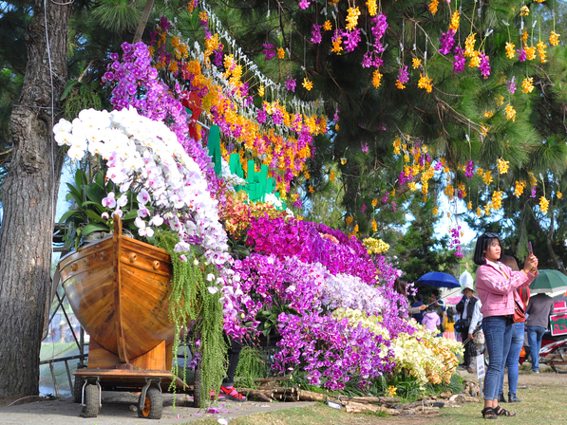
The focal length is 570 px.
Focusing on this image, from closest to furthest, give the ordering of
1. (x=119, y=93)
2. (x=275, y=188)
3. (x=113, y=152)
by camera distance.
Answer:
(x=113, y=152)
(x=119, y=93)
(x=275, y=188)

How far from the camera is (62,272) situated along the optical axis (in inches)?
150

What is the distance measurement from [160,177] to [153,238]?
486 mm

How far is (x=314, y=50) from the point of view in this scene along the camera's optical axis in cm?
652

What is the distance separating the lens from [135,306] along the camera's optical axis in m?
3.40

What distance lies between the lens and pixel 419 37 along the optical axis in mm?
6178

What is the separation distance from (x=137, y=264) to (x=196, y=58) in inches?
148

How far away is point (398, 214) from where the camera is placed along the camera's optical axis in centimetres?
1927

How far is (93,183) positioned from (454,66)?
12.4ft

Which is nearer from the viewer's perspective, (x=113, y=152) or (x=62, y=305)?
(x=113, y=152)

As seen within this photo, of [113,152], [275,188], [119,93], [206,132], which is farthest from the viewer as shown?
[275,188]

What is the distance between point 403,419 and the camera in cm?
478

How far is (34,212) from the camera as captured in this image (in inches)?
180

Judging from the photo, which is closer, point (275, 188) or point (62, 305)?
point (62, 305)

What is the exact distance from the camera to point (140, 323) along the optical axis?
137 inches

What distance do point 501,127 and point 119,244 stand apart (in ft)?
14.8

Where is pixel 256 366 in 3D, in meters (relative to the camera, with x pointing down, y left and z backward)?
(1.42, 0.24, -5.25)

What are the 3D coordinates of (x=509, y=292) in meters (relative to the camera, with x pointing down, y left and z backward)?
(0.65, -1.84, -4.67)

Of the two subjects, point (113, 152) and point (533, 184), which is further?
point (533, 184)

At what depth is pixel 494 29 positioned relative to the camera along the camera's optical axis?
19.6 feet

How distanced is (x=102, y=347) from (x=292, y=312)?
2.13 m

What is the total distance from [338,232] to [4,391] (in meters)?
4.59

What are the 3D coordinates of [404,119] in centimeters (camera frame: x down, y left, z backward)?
(-112, -145, -688)
